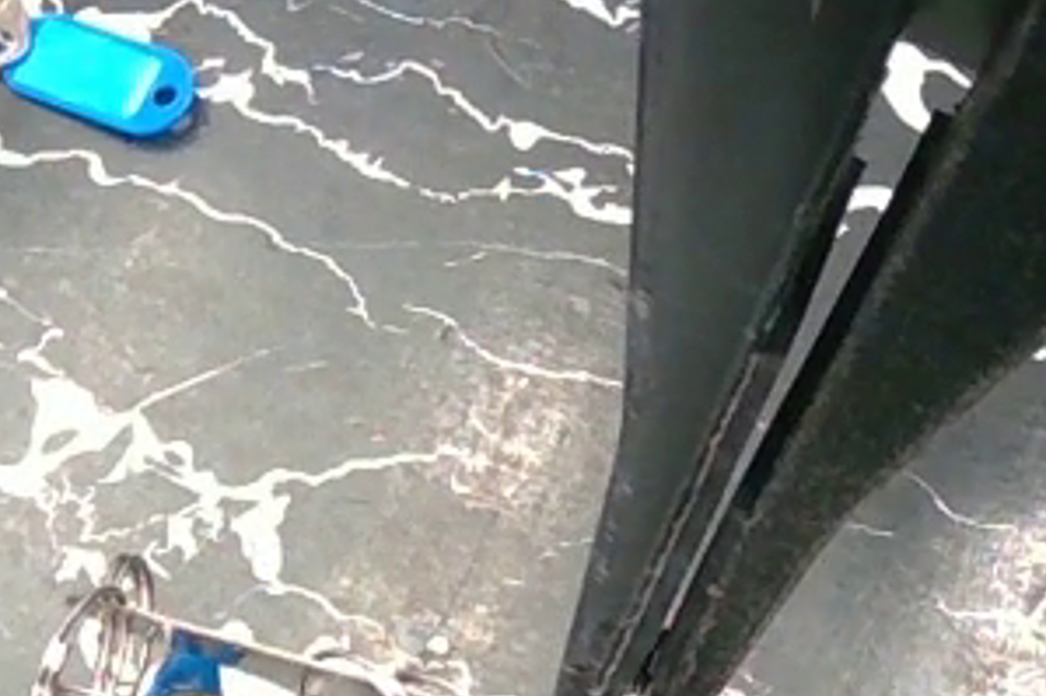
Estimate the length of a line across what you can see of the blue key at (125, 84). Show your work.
Physical size ≈ 4.3 cm
Edges: (25, 54), (195, 106)
Size in pixels = sqrt((195 - 25)^2 + (106 - 54)^2) = 178 px
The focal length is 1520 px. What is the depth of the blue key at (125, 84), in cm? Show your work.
Distance from the camera = focal length * physical size / size in pixels = 1520 * 4.3 / 178 = 36.7 cm
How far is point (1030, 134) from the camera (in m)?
0.094
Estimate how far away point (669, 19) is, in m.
0.100
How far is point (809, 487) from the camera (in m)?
0.123
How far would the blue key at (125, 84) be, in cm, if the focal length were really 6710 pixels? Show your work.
Distance from the camera = focal length * physical size / size in pixels = 6710 * 4.3 / 178 = 162.1 cm
